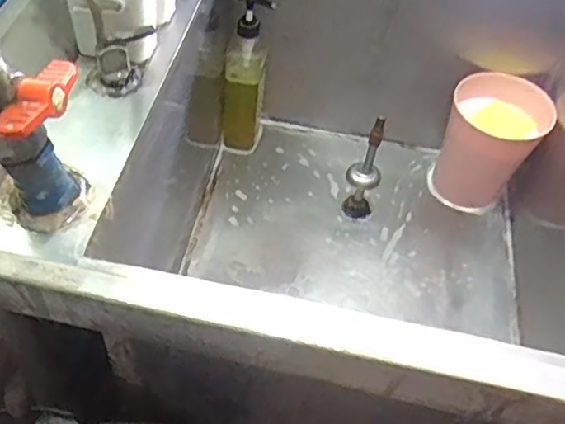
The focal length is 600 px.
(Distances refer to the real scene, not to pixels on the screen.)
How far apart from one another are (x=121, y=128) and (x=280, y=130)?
25.30 inches

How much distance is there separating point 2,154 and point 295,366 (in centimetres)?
26.6

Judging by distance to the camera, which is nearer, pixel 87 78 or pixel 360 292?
pixel 87 78

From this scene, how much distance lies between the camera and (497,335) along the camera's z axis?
979 millimetres

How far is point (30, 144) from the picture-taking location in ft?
1.43

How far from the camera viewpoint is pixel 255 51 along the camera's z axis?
101.2 cm

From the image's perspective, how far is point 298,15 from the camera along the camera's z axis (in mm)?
1091

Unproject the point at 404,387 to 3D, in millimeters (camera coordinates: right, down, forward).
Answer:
(85, 123, 429)

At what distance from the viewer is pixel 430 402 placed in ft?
1.43

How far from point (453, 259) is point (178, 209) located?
1.569ft

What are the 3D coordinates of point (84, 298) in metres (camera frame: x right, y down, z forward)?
(-0.142, 0.062, 0.416)

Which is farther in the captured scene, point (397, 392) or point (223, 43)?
point (223, 43)

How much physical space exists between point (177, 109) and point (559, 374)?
77.7cm

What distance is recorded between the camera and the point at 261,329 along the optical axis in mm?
412

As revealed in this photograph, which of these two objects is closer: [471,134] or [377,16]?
[471,134]

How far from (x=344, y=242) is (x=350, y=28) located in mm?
405

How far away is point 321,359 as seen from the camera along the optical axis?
16.45 inches

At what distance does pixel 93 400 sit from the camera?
1009mm

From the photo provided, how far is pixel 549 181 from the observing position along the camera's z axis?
1196mm

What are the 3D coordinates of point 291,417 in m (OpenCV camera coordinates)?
(0.009, 0.227, 0.661)

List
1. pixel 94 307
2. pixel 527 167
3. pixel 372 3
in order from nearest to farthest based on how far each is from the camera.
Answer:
1. pixel 94 307
2. pixel 372 3
3. pixel 527 167

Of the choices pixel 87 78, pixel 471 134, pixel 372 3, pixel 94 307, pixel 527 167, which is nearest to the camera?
pixel 94 307

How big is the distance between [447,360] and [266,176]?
73.2 cm
